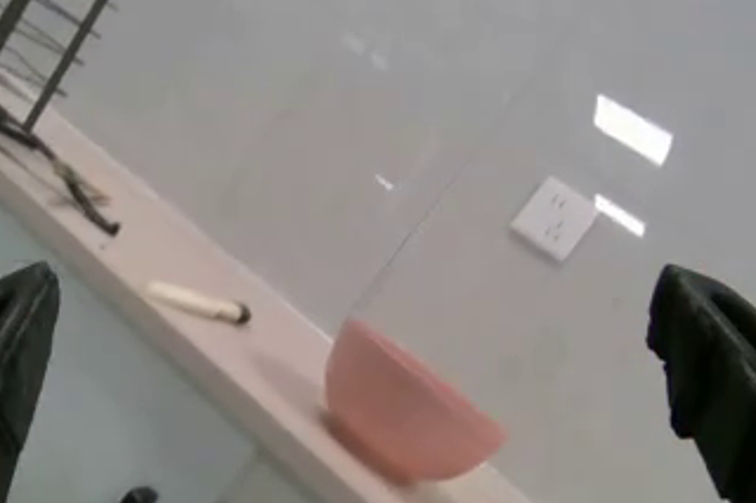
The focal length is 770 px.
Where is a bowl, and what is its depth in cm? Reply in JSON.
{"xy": [407, 423], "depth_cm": 49.7}
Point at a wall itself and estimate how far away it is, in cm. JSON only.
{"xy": [374, 34], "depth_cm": 116.5}
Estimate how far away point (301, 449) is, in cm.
45.3
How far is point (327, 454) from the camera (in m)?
0.47
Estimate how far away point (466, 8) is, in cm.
110.8
